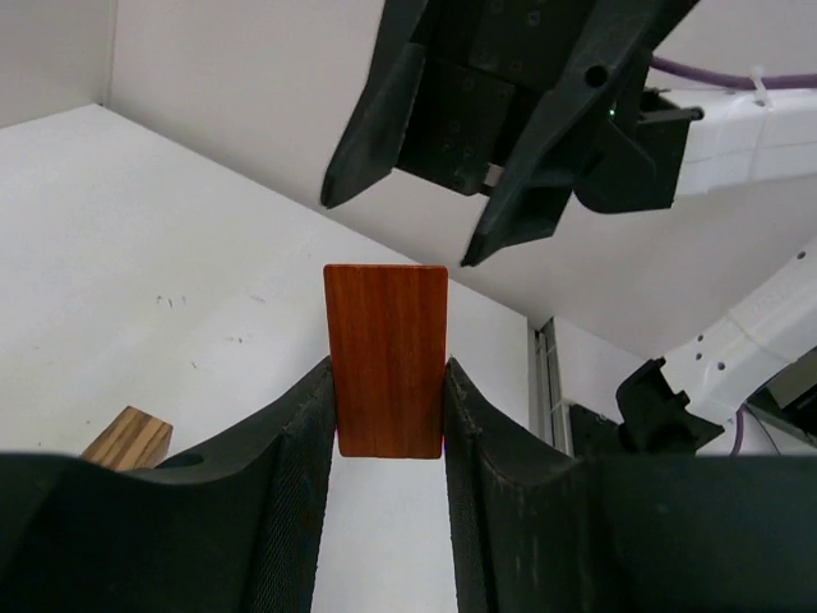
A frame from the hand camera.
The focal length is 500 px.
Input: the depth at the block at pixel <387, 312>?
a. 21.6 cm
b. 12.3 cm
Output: b
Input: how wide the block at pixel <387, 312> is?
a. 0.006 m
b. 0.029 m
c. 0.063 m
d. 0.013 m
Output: b
